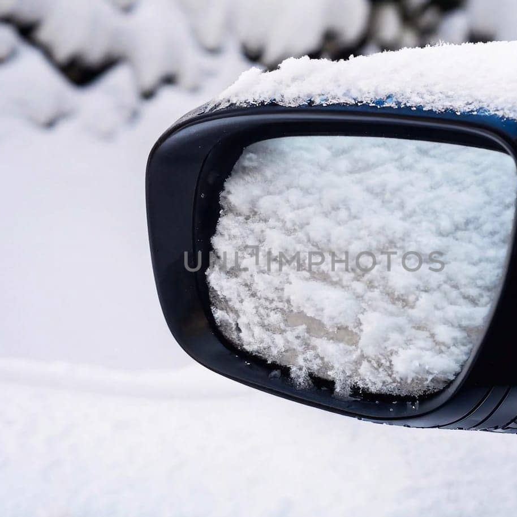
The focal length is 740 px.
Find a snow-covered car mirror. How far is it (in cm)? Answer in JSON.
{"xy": [476, 215], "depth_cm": 35.3}
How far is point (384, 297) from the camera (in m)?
0.39
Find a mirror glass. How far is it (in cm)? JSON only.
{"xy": [363, 258], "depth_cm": 40.0}
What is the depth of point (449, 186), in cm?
37.2
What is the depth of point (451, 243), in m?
0.36
